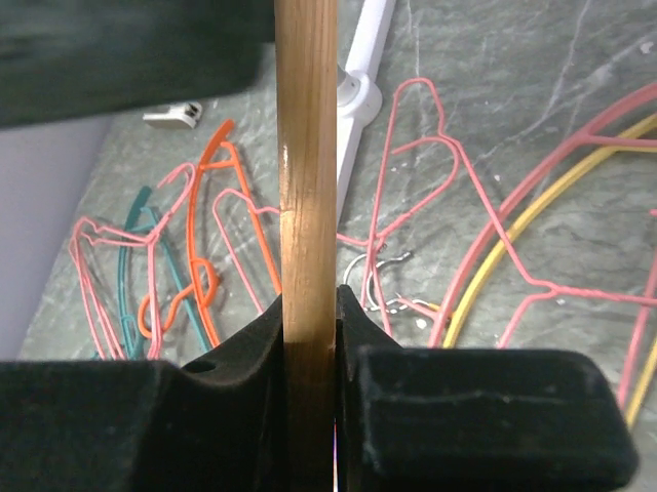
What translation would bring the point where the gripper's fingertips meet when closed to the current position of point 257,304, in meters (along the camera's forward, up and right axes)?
(0.245, -0.044, -0.074)

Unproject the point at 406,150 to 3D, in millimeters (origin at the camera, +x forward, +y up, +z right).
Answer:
(377, 87, 65)

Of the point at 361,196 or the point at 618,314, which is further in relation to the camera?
the point at 361,196

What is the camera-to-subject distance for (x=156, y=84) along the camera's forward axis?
11.1 cm

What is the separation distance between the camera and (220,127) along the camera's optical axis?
1.682 ft

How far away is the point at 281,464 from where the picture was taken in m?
0.088

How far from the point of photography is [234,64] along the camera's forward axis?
0.372 ft

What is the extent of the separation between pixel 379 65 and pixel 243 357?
417mm

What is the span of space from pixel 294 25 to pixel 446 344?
263mm

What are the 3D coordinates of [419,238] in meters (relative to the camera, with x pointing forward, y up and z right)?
(0.339, 0.004, 0.070)

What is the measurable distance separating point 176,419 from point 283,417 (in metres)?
0.056

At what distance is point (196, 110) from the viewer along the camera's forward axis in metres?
0.568

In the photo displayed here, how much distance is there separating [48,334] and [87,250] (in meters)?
0.132

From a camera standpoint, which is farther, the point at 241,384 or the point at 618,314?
the point at 618,314

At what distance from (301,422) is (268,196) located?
0.378m

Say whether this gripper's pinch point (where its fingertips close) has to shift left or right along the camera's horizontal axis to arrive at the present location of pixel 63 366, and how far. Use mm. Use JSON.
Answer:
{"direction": "left", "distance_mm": 20}

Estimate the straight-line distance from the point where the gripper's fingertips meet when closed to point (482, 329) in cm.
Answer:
18.2

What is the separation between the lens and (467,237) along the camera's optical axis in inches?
12.53

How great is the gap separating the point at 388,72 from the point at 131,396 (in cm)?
44.0

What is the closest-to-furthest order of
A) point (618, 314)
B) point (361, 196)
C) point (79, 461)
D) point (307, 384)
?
point (79, 461)
point (307, 384)
point (618, 314)
point (361, 196)

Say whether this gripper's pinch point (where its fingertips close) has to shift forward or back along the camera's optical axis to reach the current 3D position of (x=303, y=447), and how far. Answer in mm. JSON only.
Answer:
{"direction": "back", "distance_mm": 58}

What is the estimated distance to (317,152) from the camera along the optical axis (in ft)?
0.240

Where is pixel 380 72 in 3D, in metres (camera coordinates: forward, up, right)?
(0.428, 0.182, 0.047)

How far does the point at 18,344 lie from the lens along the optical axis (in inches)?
24.99

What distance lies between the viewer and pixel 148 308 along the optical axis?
0.484m

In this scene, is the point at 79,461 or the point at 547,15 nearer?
the point at 79,461

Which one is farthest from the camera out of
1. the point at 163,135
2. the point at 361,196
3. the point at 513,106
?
the point at 163,135
